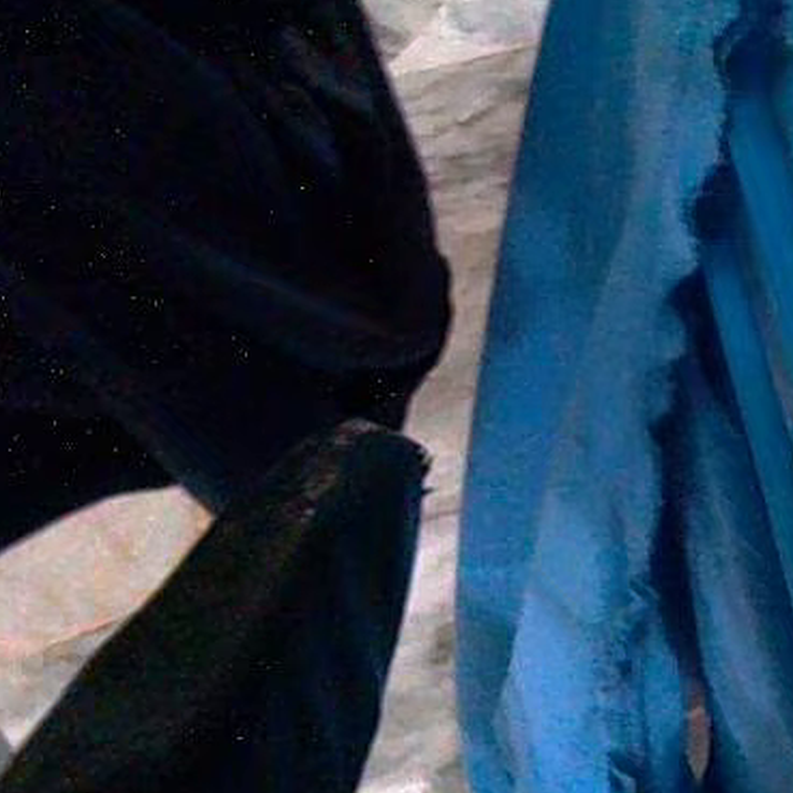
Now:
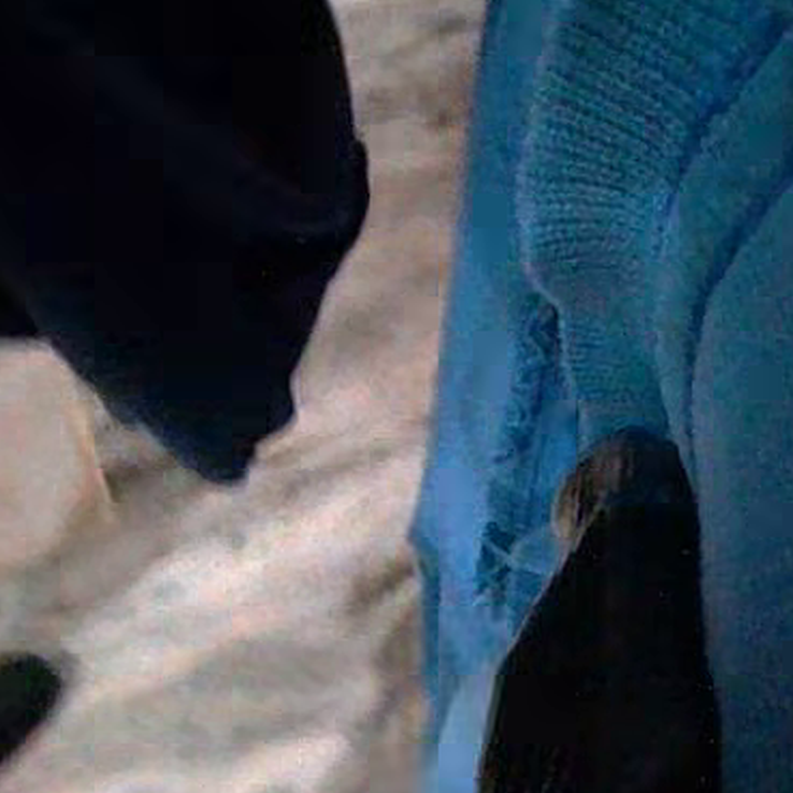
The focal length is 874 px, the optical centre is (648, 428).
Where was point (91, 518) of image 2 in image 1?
hidden
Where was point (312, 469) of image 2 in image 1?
hidden
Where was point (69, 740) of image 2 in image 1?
hidden
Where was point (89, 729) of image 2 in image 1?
hidden
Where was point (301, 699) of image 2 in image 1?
[389, 744]
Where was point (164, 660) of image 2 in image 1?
hidden
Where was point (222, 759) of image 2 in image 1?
out of view
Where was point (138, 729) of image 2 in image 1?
hidden
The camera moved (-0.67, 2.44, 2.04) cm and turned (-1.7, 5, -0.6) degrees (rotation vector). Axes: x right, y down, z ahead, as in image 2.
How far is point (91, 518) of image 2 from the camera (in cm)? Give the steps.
Match in image 1: hidden, so can't triangulate
Depth ≈ 77.8 cm
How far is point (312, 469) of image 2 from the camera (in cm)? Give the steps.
Match in image 1: hidden, so can't triangulate
Depth ≈ 83.6 cm
